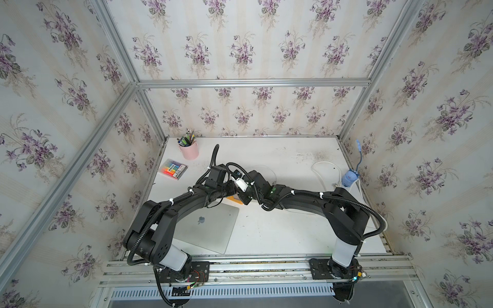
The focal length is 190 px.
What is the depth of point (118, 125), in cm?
84.4
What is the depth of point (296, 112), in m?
1.14
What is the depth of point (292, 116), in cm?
116.0
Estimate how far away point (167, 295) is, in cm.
69.4
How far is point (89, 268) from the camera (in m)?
0.68
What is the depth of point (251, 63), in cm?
92.5
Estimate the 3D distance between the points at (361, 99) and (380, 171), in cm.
40.3
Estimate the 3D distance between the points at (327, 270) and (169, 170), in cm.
88.2
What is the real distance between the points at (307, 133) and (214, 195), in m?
0.83
